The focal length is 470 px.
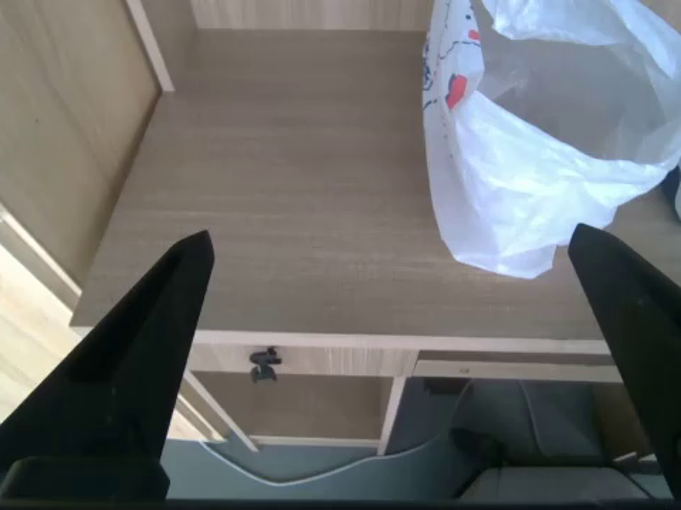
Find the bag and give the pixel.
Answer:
[559, 128]

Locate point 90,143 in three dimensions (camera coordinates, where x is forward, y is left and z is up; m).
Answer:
(0.460, 0.248, 0.109)

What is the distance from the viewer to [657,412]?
0.089 m

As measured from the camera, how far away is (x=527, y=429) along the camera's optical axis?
1.004 m

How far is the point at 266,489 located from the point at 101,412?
100.1 centimetres

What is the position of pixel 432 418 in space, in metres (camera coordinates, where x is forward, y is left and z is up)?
(1.021, -0.195, -0.359)

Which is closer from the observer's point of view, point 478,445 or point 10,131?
point 10,131

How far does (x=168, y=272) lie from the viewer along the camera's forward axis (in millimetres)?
103

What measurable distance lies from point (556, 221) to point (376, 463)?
2.551 ft

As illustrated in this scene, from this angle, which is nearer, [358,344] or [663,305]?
[663,305]

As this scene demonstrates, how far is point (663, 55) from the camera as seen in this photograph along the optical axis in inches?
16.05

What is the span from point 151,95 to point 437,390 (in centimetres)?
82.8

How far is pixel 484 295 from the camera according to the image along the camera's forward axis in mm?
417

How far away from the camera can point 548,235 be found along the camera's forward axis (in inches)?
14.32

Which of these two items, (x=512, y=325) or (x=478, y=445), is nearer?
(x=512, y=325)

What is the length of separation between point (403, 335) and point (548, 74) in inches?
13.40

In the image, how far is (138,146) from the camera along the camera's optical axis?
0.545 metres

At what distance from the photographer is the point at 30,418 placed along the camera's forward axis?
0.071 m
